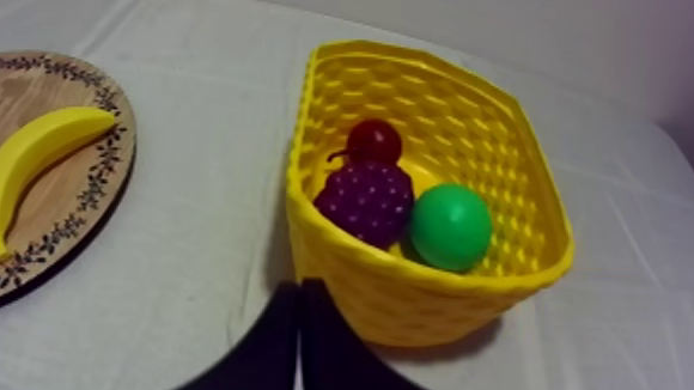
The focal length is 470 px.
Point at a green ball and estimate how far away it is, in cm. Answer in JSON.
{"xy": [450, 227], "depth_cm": 31.4}
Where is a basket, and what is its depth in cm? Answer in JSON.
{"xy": [430, 297], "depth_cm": 22.2}
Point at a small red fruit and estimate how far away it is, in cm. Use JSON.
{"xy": [375, 141], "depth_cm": 37.7}
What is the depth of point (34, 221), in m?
0.28
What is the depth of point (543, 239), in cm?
28.4
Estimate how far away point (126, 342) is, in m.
0.25
